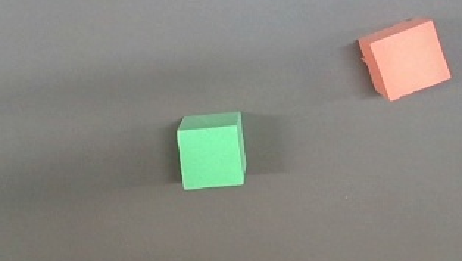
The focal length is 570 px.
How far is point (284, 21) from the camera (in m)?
0.587
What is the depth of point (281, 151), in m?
0.608
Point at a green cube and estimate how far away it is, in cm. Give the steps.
Location: (212, 152)
Edge pixels: (207, 114), (214, 187)
Size in pixels = √((214 - 207)² + (187 - 114)²) = 73 px
Physical size ≈ 7.4 cm
Distance from the camera = focal length · physical size / size in pixels = 570 · 7.4 / 73 = 57.8 cm
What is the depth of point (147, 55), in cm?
59.6
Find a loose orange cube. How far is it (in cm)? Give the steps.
Location: (405, 56)
Edge pixels: (392, 26), (417, 91)
Size in pixels = √((417 - 392)² + (91 - 26)²) = 70 px
Physical size ≈ 6.5 cm
Distance from the camera = focal length · physical size / size in pixels = 570 · 6.5 / 70 = 52.9 cm
